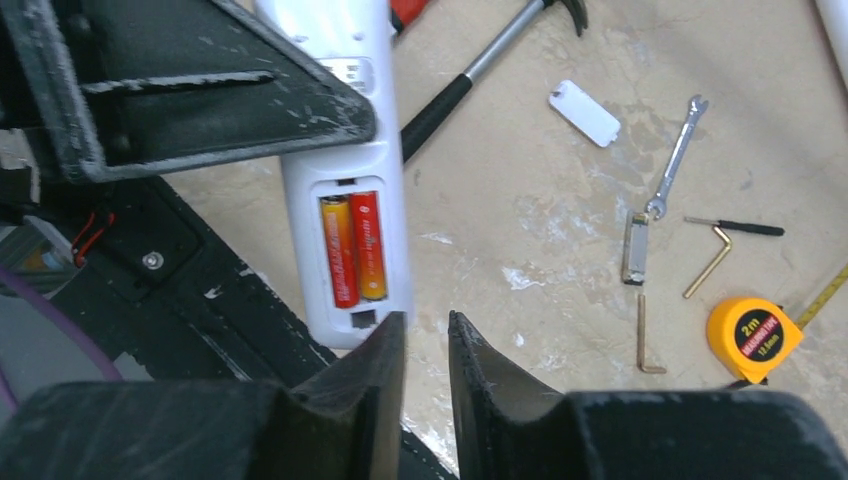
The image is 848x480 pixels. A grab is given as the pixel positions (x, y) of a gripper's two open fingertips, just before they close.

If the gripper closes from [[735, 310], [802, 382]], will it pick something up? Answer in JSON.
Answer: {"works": false, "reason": "finger_hits_object"}

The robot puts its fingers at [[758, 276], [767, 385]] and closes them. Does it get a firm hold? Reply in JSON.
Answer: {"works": true}

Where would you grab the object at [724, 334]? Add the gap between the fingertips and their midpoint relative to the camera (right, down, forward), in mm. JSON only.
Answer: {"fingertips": [[733, 391], [750, 285]], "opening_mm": 86, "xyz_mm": [247, 73, 342]}

